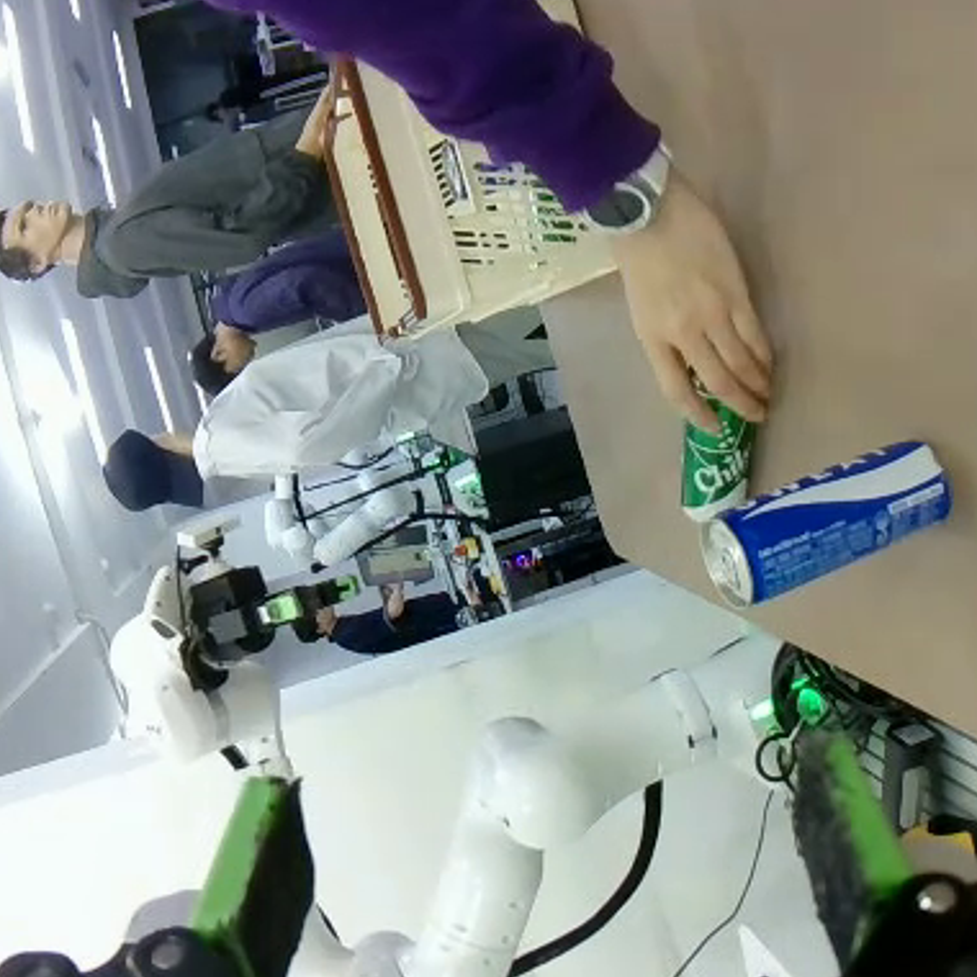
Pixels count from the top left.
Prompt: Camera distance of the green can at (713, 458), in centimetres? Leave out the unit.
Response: 67.0

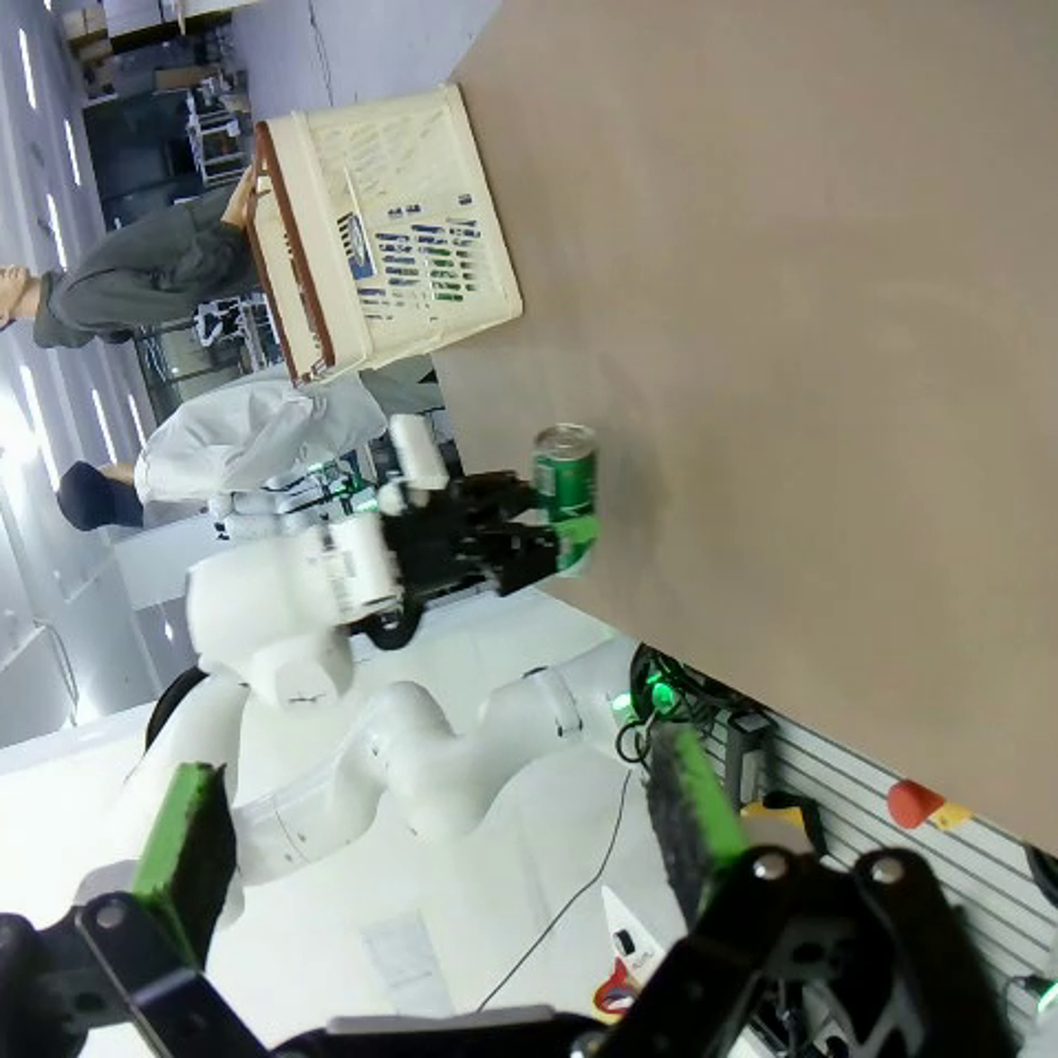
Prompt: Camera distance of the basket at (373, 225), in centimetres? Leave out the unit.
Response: 70.7

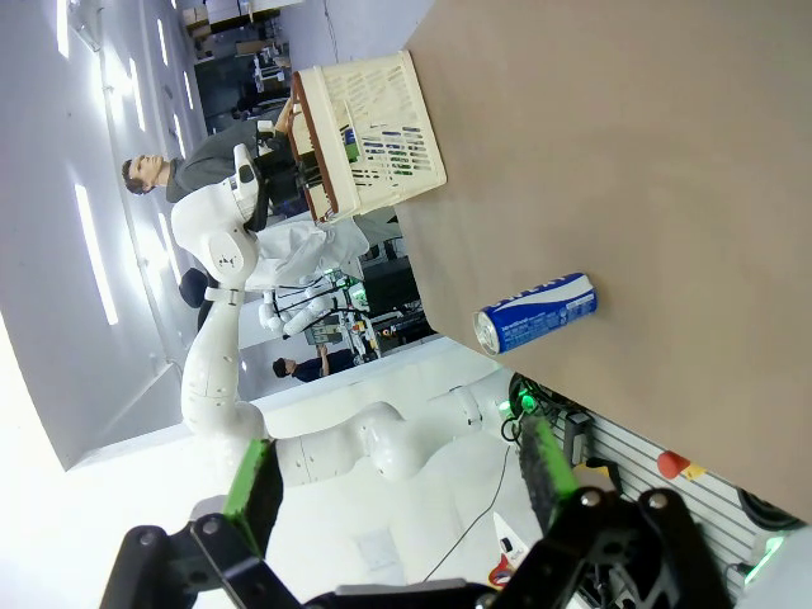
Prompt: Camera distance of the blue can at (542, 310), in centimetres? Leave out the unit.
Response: 46.2

